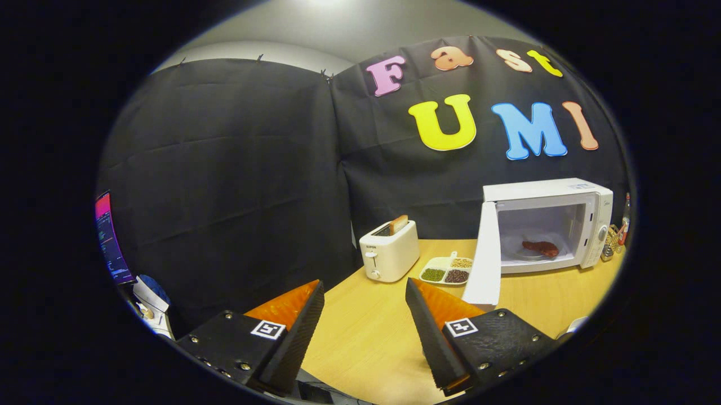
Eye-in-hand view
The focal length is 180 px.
Q: Estimate how far the surface at <427, 124> lies from the surface at <312, 125> in the physical scene. (in cm) Round it. Write numbers in words.
A: Fifty-eight centimetres
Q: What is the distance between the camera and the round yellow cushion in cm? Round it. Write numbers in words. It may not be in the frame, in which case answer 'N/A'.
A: N/A
Q: Find the real distance, not the image one, between the surface at <256, 272> and the wooden table seen at <372, 332>. (in cm) Round it. Write numbers in words. It may not be in the frame, in which case answer 'N/A'.
A: Fifty-six centimetres
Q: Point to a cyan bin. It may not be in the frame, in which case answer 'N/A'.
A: N/A
Q: Would you say the white toaster or the surface at <462, 170> is farther from the camera? It may not be in the frame, in which case answer 'N/A'.
A: The surface at <462, 170>
Q: What is the distance between the camera and the surface at <294, 305> in cm? Round it. Write numbers in words.
A: Ten centimetres
